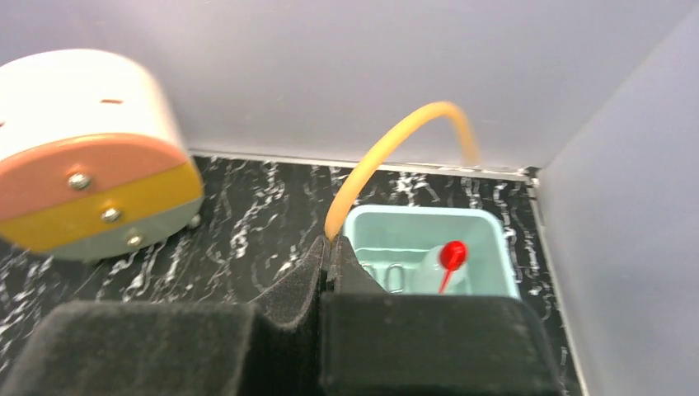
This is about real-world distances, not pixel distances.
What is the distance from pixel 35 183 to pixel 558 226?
77.8 centimetres

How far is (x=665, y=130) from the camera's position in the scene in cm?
46.5

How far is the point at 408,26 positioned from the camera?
1.603 ft

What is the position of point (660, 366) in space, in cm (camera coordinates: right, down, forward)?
(38.7, 20.5, 44.1)

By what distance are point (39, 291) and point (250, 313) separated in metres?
0.676

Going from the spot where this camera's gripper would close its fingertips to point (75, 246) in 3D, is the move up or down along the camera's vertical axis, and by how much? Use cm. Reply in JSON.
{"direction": "down", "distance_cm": 4.3}

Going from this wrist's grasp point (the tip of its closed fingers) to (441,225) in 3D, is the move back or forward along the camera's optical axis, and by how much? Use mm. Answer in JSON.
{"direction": "forward", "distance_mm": 362}

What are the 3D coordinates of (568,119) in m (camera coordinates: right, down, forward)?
(0.377, -0.143, 0.613)

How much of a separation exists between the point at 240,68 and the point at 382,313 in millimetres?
590

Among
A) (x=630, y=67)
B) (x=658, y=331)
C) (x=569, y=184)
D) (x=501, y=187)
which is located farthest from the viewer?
(x=501, y=187)

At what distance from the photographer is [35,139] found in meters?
0.364

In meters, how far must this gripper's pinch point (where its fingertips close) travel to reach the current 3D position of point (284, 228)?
0.481

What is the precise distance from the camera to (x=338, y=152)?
2.287ft

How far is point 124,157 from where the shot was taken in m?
0.407

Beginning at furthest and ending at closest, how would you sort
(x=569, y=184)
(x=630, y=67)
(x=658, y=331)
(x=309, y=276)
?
(x=569, y=184) > (x=630, y=67) > (x=658, y=331) > (x=309, y=276)

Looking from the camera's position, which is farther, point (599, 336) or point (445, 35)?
point (599, 336)

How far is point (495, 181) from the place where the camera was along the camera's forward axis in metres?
0.712

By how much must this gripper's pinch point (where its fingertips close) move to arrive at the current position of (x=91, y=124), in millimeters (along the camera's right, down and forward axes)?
(-274, -101, 236)

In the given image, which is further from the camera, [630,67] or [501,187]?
[501,187]

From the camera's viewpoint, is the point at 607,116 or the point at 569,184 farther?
the point at 569,184

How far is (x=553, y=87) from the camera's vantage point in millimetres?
558

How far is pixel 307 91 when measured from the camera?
58.6 centimetres

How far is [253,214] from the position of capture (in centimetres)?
62.7

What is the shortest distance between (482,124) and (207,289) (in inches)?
21.20

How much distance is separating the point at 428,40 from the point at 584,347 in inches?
20.72

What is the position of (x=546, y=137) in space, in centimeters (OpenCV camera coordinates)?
(36.2, -11.8, 65.2)

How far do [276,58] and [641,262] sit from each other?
0.591 metres
